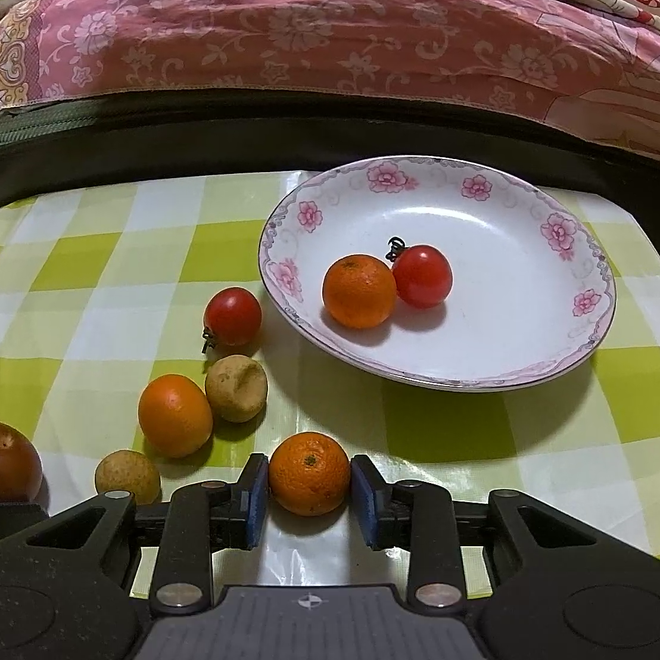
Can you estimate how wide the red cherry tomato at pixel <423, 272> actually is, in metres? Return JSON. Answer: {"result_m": 0.027}
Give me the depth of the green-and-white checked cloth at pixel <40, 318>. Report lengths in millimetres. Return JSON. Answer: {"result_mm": 236}
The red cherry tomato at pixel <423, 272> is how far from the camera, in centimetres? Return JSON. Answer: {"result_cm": 20.1}
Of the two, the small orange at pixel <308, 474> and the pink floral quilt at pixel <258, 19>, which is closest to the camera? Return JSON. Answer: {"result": "small orange"}
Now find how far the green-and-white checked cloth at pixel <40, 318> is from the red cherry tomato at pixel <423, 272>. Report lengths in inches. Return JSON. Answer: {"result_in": 8.8}
